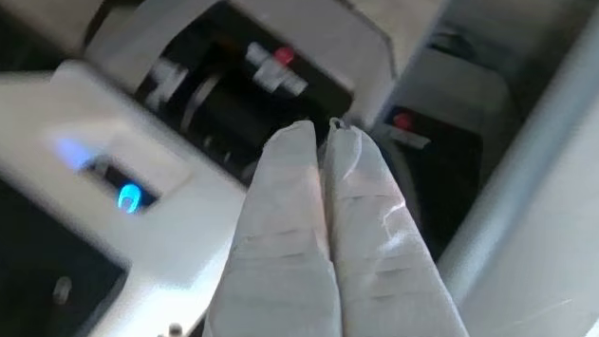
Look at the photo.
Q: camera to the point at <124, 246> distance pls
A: The depth is 8.8 inches.
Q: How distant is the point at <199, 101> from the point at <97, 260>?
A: Close to 32.2 inches.
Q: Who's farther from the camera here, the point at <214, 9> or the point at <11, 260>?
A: The point at <214, 9> is the farther one.
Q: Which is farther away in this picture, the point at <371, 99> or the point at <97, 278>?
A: the point at <371, 99>
